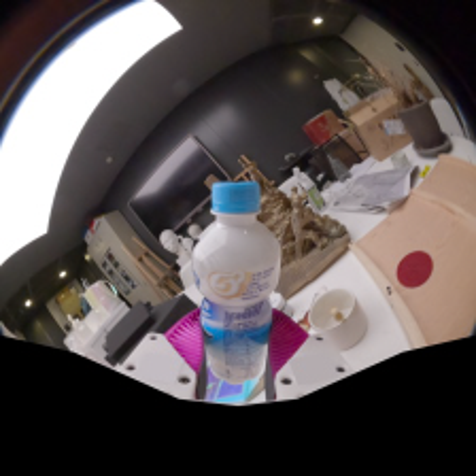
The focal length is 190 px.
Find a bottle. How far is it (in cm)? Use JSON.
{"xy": [236, 260], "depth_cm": 8.5}
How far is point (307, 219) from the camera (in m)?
0.49
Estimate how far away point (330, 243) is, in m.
0.46
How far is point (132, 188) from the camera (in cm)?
296.6
